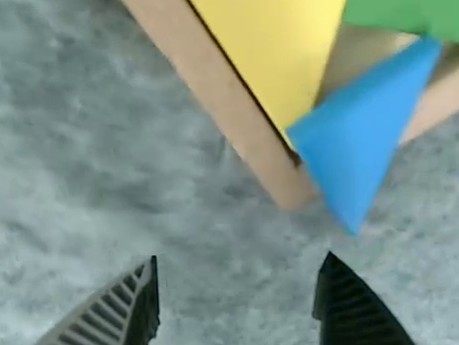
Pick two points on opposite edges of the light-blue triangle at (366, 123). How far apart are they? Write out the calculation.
Physical size ~ 1.9 cm
Edges: (322, 103), (400, 139)
Apparent size = sqrt((400 - 322)**2 + (139 - 103)**2) = 86 px
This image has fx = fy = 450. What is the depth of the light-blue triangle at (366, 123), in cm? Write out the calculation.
Depth = focal length * physical size / apparent size = 450 * 1.9 / 86 = 9.9 cm
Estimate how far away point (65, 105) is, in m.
0.10
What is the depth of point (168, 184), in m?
0.12
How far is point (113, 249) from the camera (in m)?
0.13
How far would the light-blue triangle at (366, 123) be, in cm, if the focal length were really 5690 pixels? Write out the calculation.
Depth = focal length * physical size / apparent size = 5690 * 1.9 / 86 = 125.7 cm
